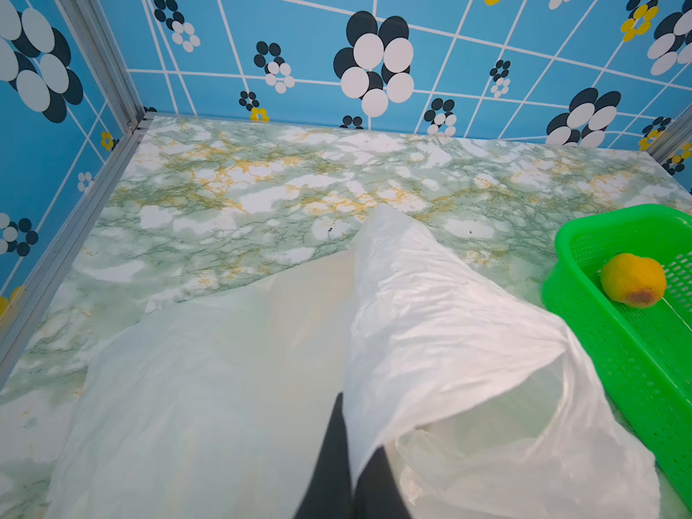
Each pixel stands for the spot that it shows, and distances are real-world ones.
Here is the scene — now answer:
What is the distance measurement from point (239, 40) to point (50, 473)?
22.34 inches

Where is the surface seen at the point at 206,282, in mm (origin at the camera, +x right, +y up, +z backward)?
(-174, -25, -366)

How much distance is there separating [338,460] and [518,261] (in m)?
0.46

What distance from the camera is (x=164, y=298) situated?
34.9 centimetres

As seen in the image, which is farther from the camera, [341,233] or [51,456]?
[341,233]

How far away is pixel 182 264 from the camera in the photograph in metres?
0.38

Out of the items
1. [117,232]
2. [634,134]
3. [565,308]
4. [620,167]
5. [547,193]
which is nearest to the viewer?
[565,308]

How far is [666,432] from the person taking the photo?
290mm

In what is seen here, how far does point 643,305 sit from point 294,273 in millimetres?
472

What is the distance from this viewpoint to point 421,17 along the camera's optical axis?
1.542 ft

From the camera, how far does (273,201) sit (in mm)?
451

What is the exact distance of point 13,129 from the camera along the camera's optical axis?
1.167 ft

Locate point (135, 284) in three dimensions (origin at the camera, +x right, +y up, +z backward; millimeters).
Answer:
(-253, -27, -354)

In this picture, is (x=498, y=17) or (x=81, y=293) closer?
(x=81, y=293)

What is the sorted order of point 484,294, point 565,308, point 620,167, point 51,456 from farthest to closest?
1. point 620,167
2. point 565,308
3. point 51,456
4. point 484,294

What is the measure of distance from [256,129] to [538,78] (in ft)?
1.86

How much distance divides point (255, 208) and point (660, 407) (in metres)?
0.51

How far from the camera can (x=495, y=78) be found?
555mm

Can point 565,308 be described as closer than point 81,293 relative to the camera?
No

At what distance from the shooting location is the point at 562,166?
0.59m

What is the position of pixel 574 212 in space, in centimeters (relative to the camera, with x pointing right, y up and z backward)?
(41.6, 8.0, -52.0)

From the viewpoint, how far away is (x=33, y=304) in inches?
13.53

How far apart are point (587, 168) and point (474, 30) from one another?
366 mm
